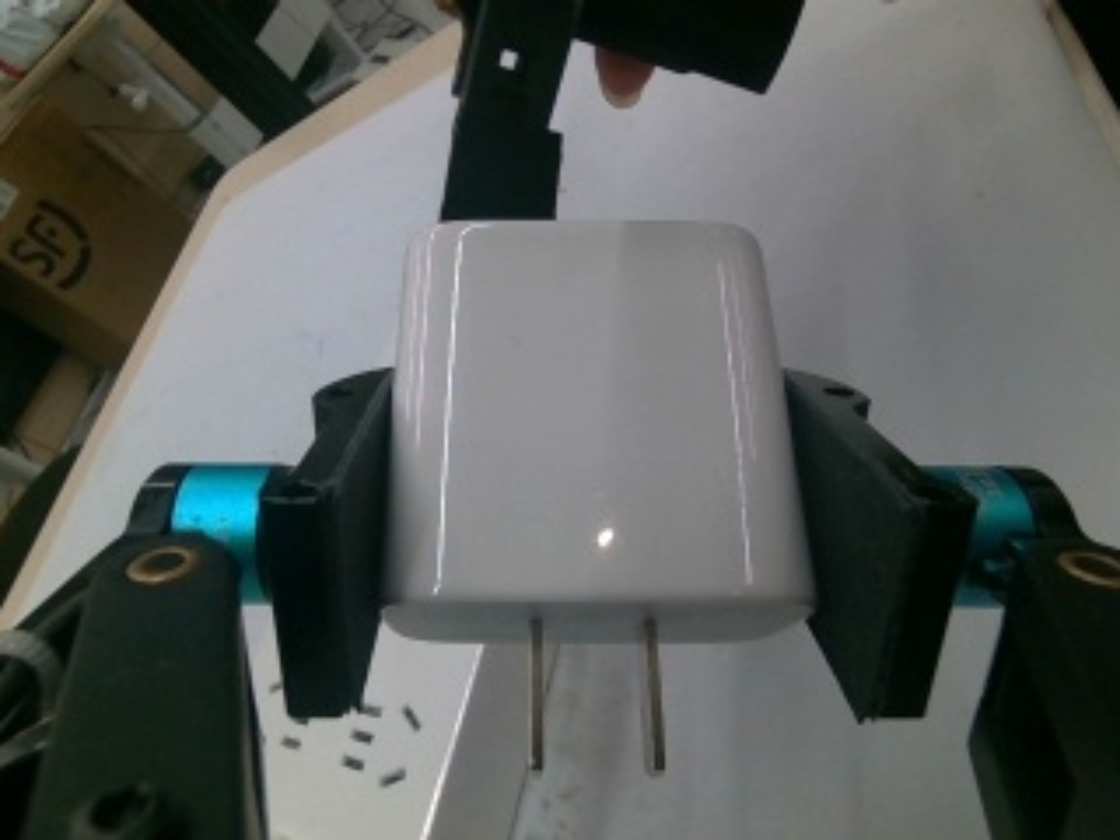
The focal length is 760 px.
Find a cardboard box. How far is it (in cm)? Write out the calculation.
Position in the image: (78, 232)
Endpoints: (9, 310), (128, 173)
Apparent size = sqrt((128 - 9)**2 + (310 - 173)**2) = 181 px
Physical size ~ 55.5 cm
Distance = focal length * physical size / apparent size = 760 * 55.5 / 181 = 233.0 cm
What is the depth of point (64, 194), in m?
2.238
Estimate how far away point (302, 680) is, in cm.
7.8
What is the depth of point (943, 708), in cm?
14.9
